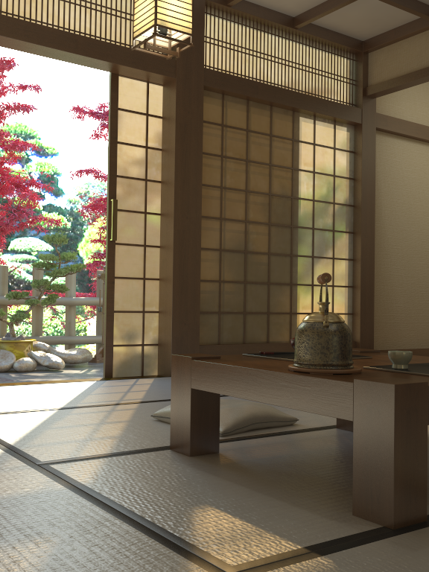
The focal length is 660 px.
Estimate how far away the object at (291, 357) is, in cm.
254.7
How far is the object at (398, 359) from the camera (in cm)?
207.6
